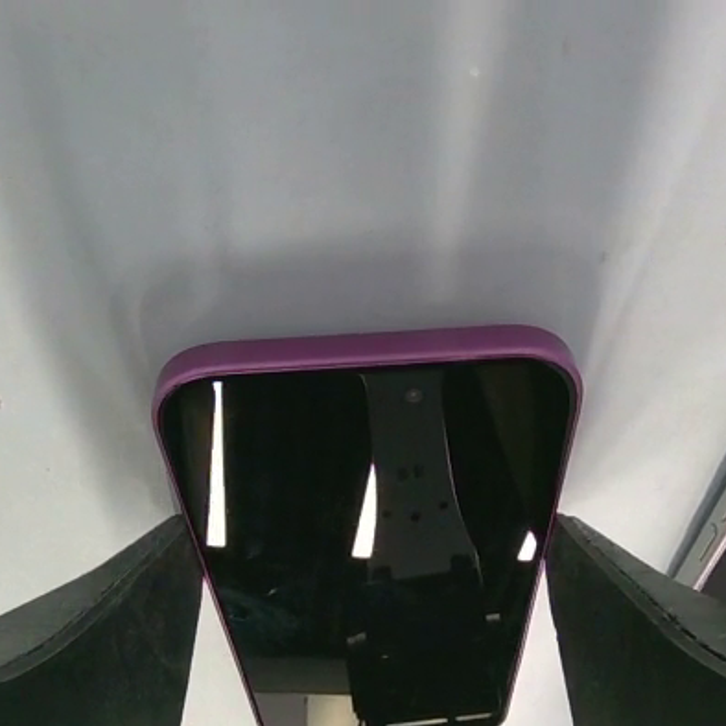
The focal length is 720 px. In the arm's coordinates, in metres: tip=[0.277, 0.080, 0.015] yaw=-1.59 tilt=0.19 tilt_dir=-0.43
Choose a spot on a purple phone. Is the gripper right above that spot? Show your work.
Purple phone: at (367, 480)
Where the gripper would land: (376, 529)
Gap right in the picture ≈ -0.002 m
Gap up in the picture ≈ 0.018 m
Picture right, in the arm's axes = (cos(yaw), sin(yaw)) = (cos(-1.59), sin(-1.59)) = (-0.019, -1.000)
Picture up, in the arm's axes = (-sin(yaw), cos(yaw)) = (1.000, -0.019)
Move = gap right · picture right + gap up · picture up = -0.002 · (-0.019, -1.000) + 0.018 · (1.000, -0.019) = (0.018, 0.002) m
New position = tip + move = (0.277, 0.080) + (0.018, 0.002) = (0.295, 0.082) m
Distance to move = √(0.018² + 0.002²) = 0.018 m
Lined up (within 0.02 m)? 0.018 < 0.02, so yes
